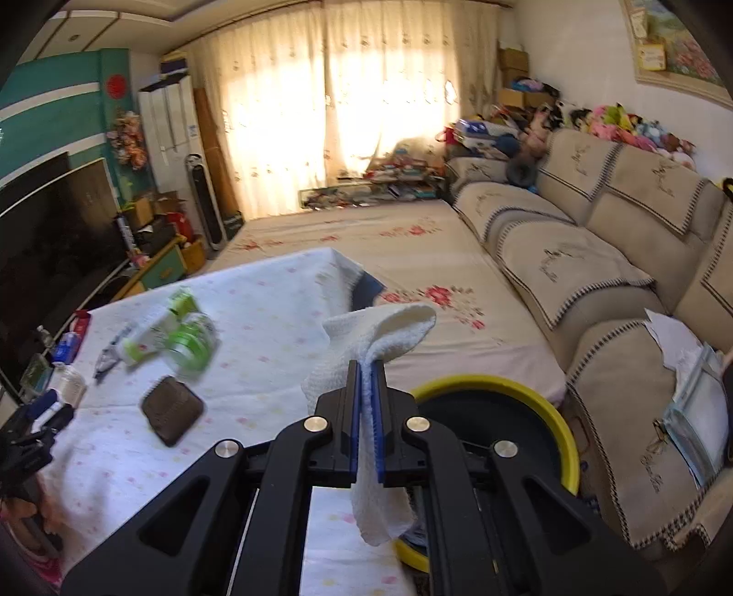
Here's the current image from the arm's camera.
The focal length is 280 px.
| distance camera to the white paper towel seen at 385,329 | 13.5 cm. |
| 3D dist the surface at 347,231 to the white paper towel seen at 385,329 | 182.5 cm. |
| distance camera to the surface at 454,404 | 31.7 cm. |
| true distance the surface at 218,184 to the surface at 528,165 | 265.5 cm. |
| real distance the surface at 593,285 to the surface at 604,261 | 20.0 cm. |
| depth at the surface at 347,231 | 189.1 cm. |
